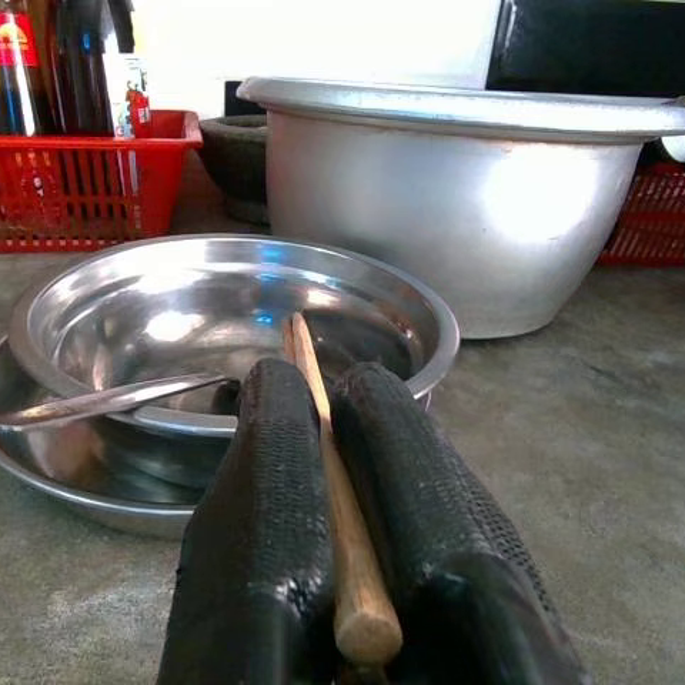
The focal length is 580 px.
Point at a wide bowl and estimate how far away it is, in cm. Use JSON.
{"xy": [163, 307], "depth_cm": 25.4}
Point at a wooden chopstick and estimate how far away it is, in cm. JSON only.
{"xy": [366, 624], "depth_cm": 5.6}
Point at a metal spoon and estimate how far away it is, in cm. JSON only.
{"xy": [52, 414], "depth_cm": 15.9}
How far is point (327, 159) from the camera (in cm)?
27.9
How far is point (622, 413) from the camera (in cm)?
25.6
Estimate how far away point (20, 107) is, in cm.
39.5
